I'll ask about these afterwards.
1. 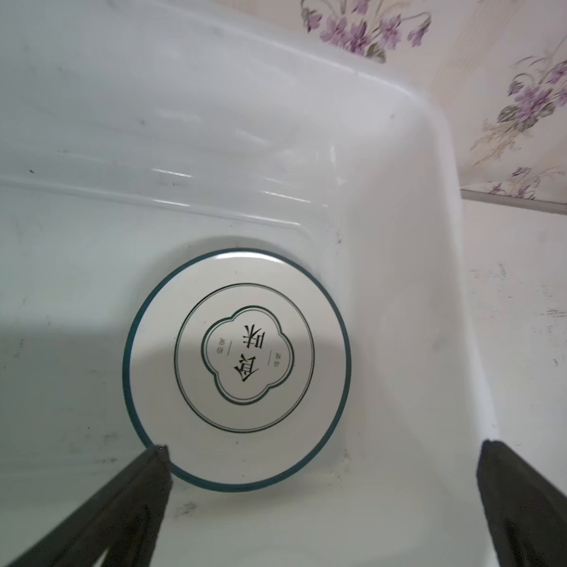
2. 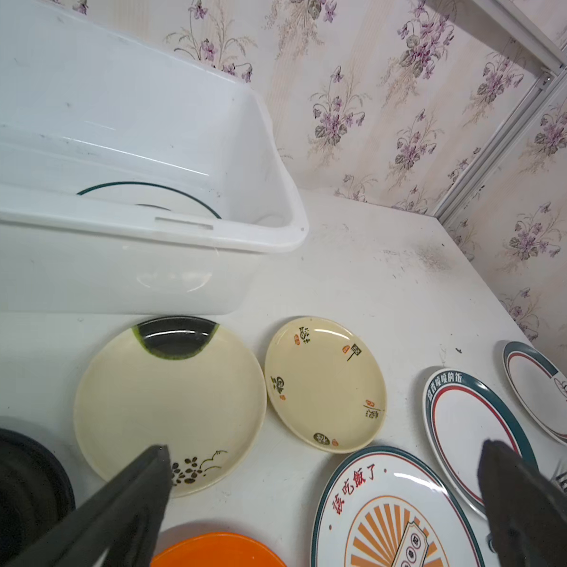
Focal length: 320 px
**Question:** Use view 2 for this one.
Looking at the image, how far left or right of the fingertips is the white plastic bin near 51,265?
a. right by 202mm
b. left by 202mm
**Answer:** b.

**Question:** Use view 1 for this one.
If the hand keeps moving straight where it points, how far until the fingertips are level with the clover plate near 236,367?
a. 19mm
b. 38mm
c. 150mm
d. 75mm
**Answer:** c.

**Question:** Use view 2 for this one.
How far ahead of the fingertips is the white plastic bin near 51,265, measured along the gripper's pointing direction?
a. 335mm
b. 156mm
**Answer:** b.

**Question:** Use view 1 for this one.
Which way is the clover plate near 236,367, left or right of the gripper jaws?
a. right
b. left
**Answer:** b.

